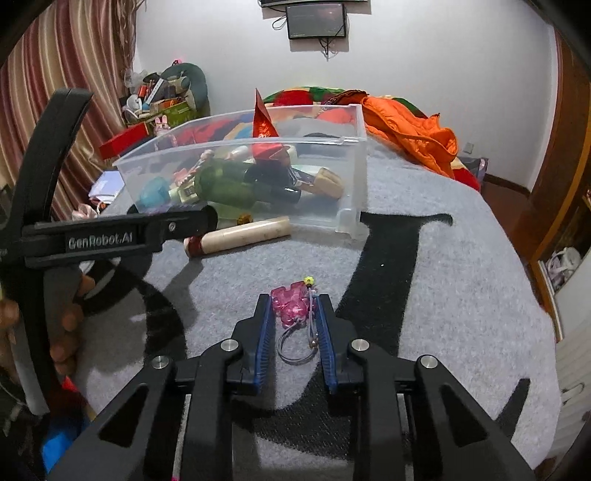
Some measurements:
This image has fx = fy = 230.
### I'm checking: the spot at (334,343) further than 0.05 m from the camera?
yes

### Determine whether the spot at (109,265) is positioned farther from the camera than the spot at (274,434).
yes

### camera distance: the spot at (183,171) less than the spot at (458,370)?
no

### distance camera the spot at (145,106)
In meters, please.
approximately 1.354 m

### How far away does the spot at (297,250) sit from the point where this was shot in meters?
approximately 0.165 m

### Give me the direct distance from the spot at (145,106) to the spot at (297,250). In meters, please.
approximately 2.068 m

